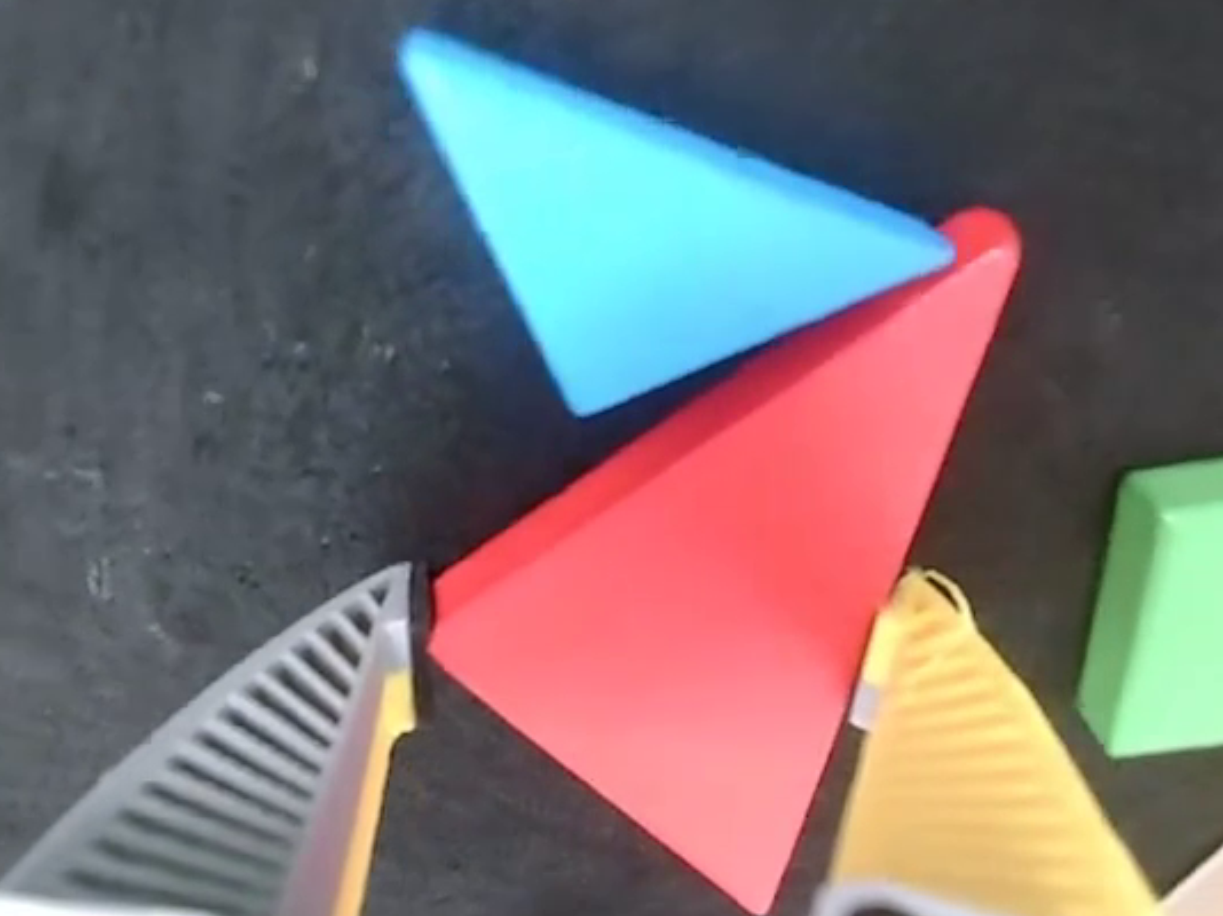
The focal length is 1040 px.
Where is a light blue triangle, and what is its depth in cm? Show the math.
Position in the image: (653, 246)
Edge pixels: (575, 414), (684, 132)
Size in the image = √((684 - 575)² + (414 - 132)²) = 302 px
Physical size ≈ 2.5 cm
Distance = focal length · physical size / size in the image = 1040 · 2.5 / 302 = 8.6 cm
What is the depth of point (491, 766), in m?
0.123
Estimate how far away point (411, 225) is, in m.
0.087
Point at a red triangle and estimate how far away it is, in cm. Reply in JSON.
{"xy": [704, 587], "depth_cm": 10.2}
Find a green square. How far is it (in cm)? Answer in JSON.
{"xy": [1173, 612], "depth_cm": 10.2}
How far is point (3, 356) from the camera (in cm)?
9.4
